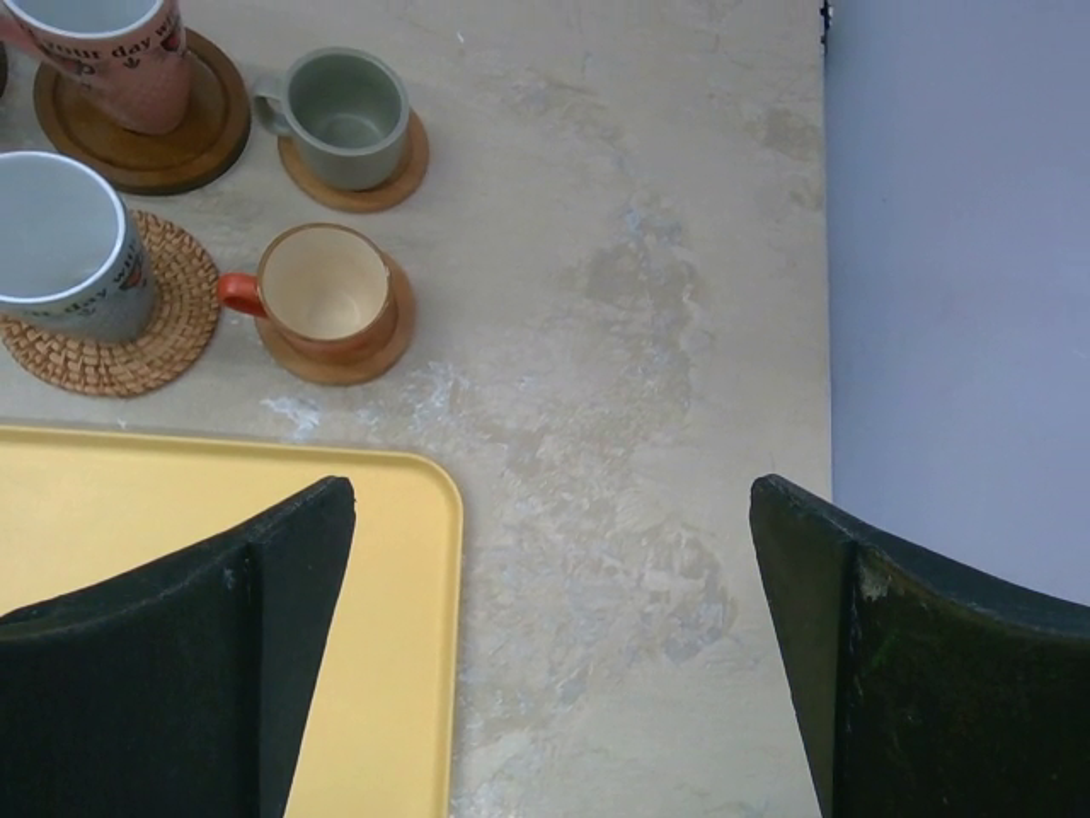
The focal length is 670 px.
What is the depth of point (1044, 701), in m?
0.06
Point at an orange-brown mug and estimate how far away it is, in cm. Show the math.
Pixel: (319, 285)
Edge pixels: (265, 252), (393, 333)
Size in the image = √((393 − 265)² + (333 − 252)²) = 151 px
Real size ≈ 7.5 cm
Distance from the camera = focal length × real size / size in the image = 670 × 7.5 / 151 = 33.3 cm
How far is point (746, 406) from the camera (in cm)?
45.4
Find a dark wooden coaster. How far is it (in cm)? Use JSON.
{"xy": [361, 370], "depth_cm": 38.3}
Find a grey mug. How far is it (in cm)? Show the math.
Pixel: (338, 103)
Edge pixels: (300, 154), (386, 64)
Size in the image = √((386 − 300)² + (154 − 64)²) = 124 px
Real size ≈ 7.0 cm
Distance from the camera = focal length × real size / size in the image = 670 × 7.0 / 124 = 37.8 cm
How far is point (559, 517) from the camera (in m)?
0.40
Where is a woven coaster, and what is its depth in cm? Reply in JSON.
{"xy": [89, 367], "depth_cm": 34.9}
